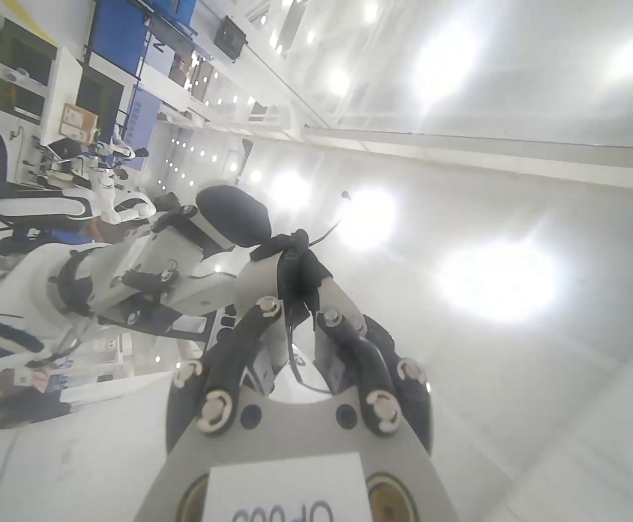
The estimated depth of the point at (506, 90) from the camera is 279 centimetres.
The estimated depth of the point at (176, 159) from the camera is 700 centimetres.
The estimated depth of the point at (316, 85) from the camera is 499 centimetres.
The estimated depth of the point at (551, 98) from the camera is 251 centimetres.
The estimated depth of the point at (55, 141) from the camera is 168 centimetres.
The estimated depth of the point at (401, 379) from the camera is 7 centimetres.
